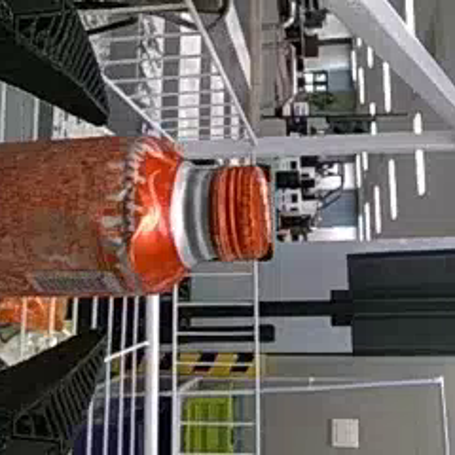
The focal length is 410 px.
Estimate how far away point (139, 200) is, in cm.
14.1
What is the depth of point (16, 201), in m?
0.143
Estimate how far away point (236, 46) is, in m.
5.499
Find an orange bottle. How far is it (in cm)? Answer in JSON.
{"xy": [80, 217], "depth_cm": 14.0}
